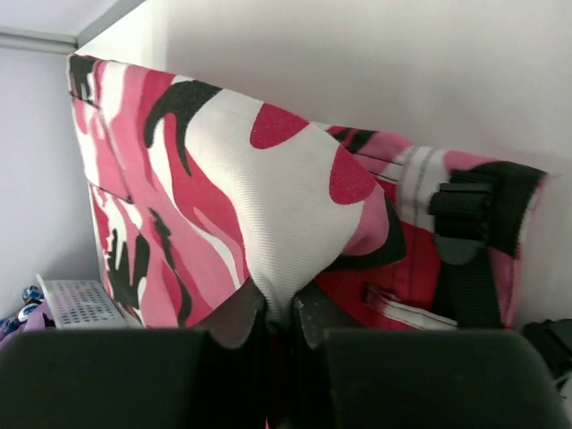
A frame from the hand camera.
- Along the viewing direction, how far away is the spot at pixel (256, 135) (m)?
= 0.127
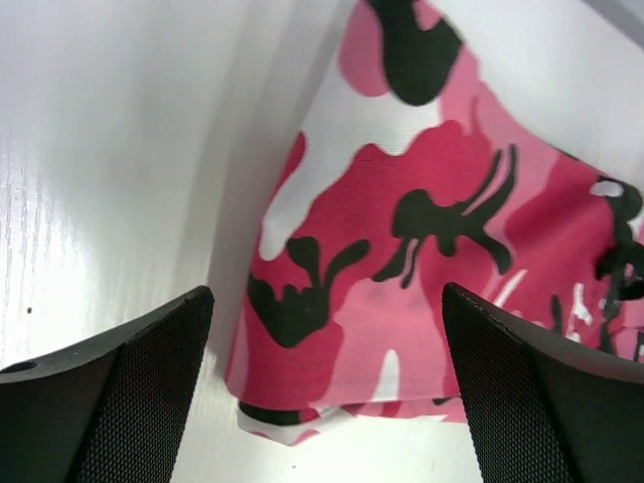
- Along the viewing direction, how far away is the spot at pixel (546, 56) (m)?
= 0.305
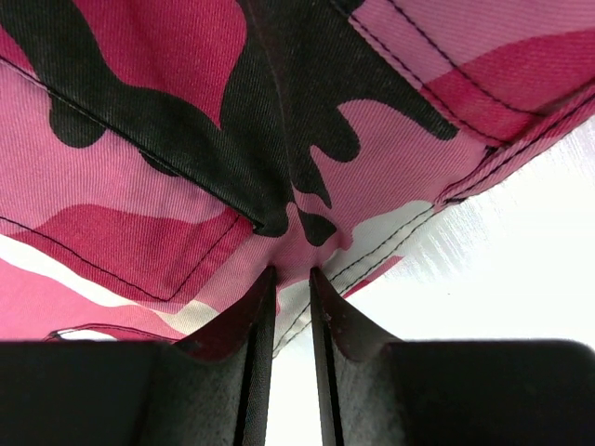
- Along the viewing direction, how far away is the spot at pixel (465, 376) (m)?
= 0.032
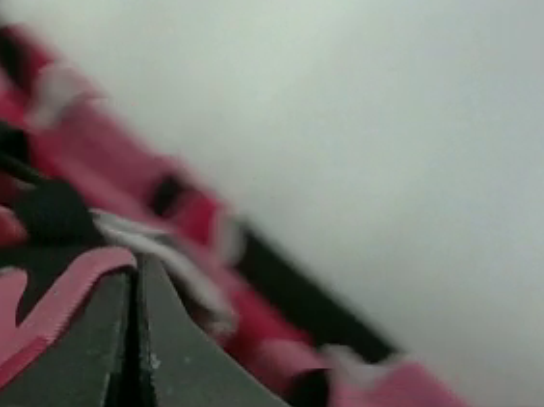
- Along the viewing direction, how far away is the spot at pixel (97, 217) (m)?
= 0.197
